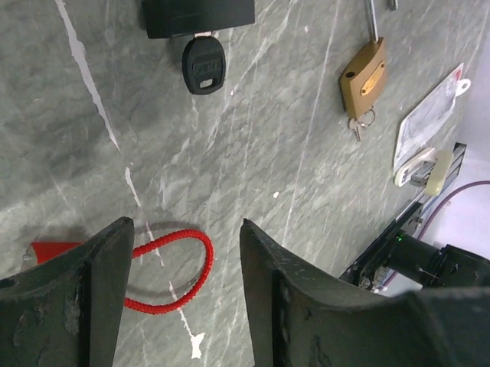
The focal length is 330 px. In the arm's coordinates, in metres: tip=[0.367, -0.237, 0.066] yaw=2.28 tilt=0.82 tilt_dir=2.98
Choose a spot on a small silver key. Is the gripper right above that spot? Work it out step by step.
Small silver key: pixel (354, 126)
Going straight down, the gripper lands at: (128, 186)
Offset right in the image ≈ 0.248 m
Offset up in the image ≈ 0.002 m
Image right, in the arm's axes = (cos(yaw), sin(yaw)) = (cos(2.28), sin(2.28)) = (-0.651, 0.759)
Image up, in the arm's axes = (-sin(yaw), cos(yaw)) = (-0.759, -0.651)
Move = offset right · image right + offset up · image up = 0.248 · (-0.651, 0.759) + 0.002 · (-0.759, -0.651) = (-0.163, 0.187) m
Target = tip + move = (0.367, -0.237) + (-0.163, 0.187) = (0.204, -0.050) m
Length of the move = √((-0.163)² + 0.187²) = 0.248 m
Lined up (within 0.02 m)? 0.248 ≥ 0.02, so no
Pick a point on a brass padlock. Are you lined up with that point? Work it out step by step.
Brass padlock: pixel (364, 78)
Going straight down, the gripper lands at: (128, 186)
Offset right in the image ≈ 0.215 m
Offset up in the image ≈ 0.051 m
Image right, in the arm's axes = (cos(yaw), sin(yaw)) = (cos(2.28), sin(2.28)) = (-0.651, 0.759)
Image up, in the arm's axes = (-sin(yaw), cos(yaw)) = (-0.759, -0.651)
Move = offset right · image right + offset up · image up = 0.215 · (-0.651, 0.759) + 0.051 · (-0.759, -0.651) = (-0.179, 0.130) m
Target = tip + move = (0.367, -0.237) + (-0.179, 0.130) = (0.188, -0.107) m
Length of the move = √((-0.179)² + 0.130²) = 0.221 m
Lined up (within 0.02 m)? 0.221 ≥ 0.02, so no
